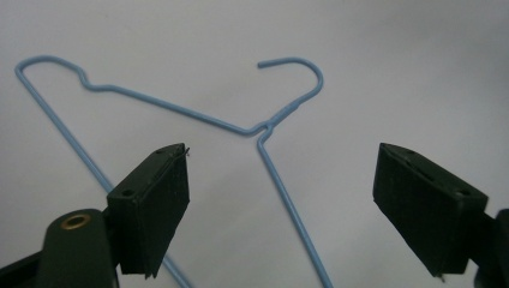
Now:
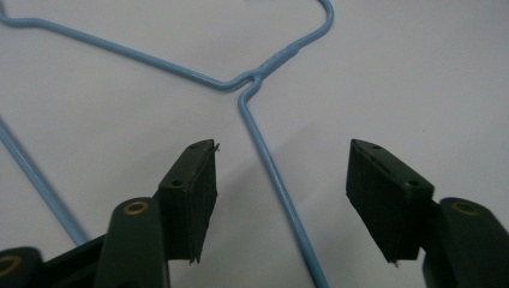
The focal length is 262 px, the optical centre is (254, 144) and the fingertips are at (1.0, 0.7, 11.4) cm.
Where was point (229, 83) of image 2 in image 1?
[250, 130]
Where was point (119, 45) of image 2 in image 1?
[171, 103]
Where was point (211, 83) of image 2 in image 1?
[236, 130]
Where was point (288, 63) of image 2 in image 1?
[291, 115]
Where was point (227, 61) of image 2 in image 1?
[247, 114]
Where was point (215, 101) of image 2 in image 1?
[239, 143]
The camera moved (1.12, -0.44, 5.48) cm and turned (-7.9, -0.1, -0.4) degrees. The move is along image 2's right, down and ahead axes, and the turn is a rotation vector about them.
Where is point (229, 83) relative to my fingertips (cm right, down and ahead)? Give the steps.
Match in image 1: (250, 130)
Lens distortion: small
With the camera's turn undone = (250, 130) rotated by (7.9, 0.1, 0.4) degrees = (251, 93)
Shift in x = 251 - 229 = 22 px
Pixels from centre = 251 - 254 = -3 px
Depth = (focal length × move right - pixels from centre × move ahead) / shift = (262 × 1.12 - (-3) × 5.48) / 22 = (293.44 - (-16.44)) / 22 = 309.88 / 22 = 14.1 cm
Right of the camera = (x - centre x) × depth / focal length = (229 - 254) × 14.1 / 262 = -1.3 cm
Down from the camera = (y - centre y) × depth / focal length = (83 - 144) × 14.1 / 262 = -3.3 cm
Offset = (right, down, depth) - fingertips = (-1.3, -3.3, 14.1) - (1.0, 0.7, 11.4) = (-2.3, -4.0, 2.7) cm
Would the fingertips close on that exact spot? no
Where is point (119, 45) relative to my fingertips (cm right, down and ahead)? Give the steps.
Match in image 1: (171, 103)
Lens distortion: small
With the camera's turn undone = (171, 103) rotated by (7.9, 0.1, 0.4) degrees = (169, 64)
Shift in x = 169 - 119 = 50 px
Pixels from centre = 169 - 254 = -85 px
Depth = (focal length × move right - pixels from centre × move ahead) / shift = (262 × 1.12 - (-85) × 5.48) / 50 = (293.44 - (-465.8)) / 50 = 759.24 / 50 = 15.2 cm
Right of the camera = (x - centre x) × depth / focal length = (119 - 254) × 15.2 / 262 = -7.8 cm
Down from the camera = (y - centre y) × depth / focal length = (45 - 144) × 15.2 / 262 = -5.7 cm
Offset = (right, down, depth) - fingertips = (-7.8, -5.7, 15.2) - (1.0, 0.7, 11.4) = (-8.8, -6.4, 3.8) cm
Would the fingertips close on that exact spot? no
